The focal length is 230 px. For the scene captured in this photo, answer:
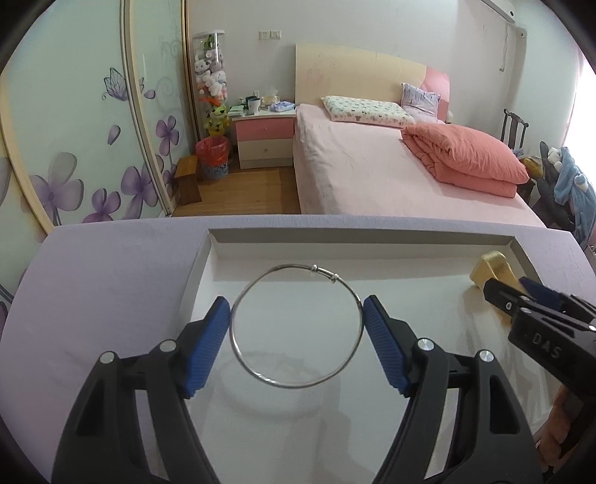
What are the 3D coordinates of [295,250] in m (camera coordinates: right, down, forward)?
(-0.002, 0.006, 0.179)

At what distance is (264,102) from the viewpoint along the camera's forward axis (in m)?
1.53

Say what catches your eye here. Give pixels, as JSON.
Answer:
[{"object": "thin silver bangle", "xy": [296, 326]}]

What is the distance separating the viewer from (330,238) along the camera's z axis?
0.18m

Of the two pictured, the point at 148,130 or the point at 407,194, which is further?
the point at 148,130

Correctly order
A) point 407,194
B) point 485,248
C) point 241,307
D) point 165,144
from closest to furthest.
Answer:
point 241,307 < point 485,248 < point 407,194 < point 165,144

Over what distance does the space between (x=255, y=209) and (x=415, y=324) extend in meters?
1.33

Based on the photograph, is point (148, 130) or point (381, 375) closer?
point (381, 375)

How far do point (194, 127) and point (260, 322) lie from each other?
2056 mm

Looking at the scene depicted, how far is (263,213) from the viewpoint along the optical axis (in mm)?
1377

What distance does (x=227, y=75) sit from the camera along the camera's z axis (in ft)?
4.72

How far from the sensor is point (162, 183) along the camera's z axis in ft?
3.99

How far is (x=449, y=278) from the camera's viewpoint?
177mm

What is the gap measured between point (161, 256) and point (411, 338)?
0.688 ft

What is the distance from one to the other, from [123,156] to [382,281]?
1226mm

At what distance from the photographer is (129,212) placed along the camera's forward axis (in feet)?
3.02

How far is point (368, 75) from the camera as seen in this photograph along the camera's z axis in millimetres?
1454

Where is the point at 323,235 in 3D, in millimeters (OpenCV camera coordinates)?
(21, -6, 176)
